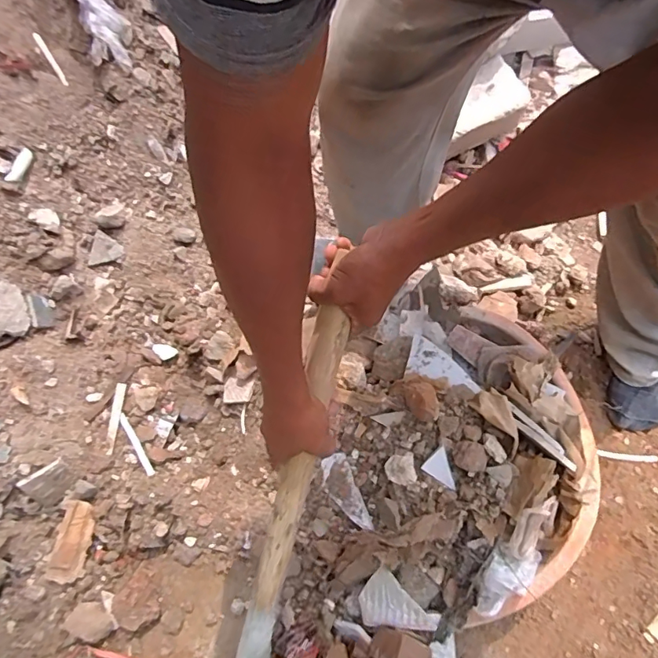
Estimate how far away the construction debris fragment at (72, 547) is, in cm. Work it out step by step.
Endpoints: (83, 501), (61, 584)
Actual size ≈ 13.4 cm
Apparent size = √((83 − 61)² + (584 − 501)²) = 86 px
Focal length ≈ 490 px
Depth = focal length × actual size ÷ apparent size = 490 × 13.4 ÷ 86 = 76.3 cm
